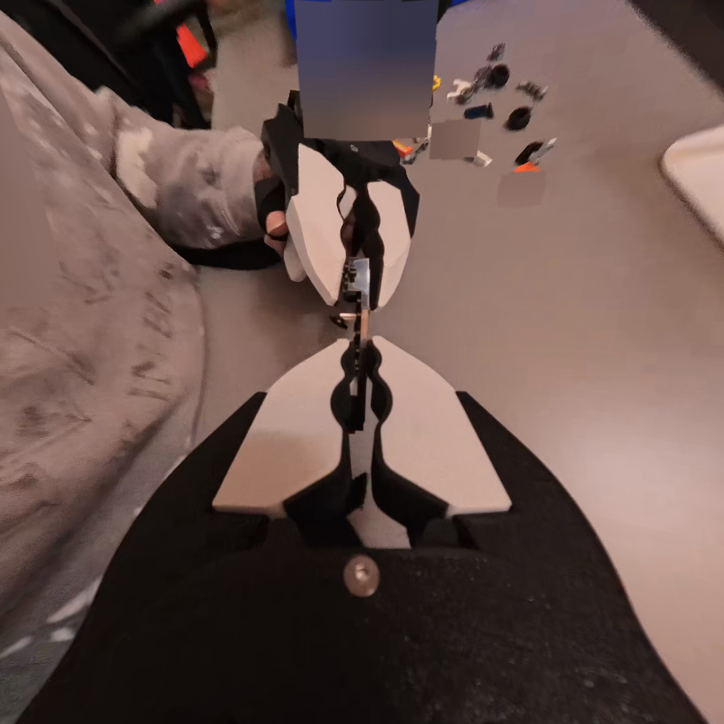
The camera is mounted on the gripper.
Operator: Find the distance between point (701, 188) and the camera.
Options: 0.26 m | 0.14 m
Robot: 0.26 m
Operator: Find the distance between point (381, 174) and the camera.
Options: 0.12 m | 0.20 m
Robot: 0.20 m
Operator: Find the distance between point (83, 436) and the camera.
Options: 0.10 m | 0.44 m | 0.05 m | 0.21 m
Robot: 0.21 m
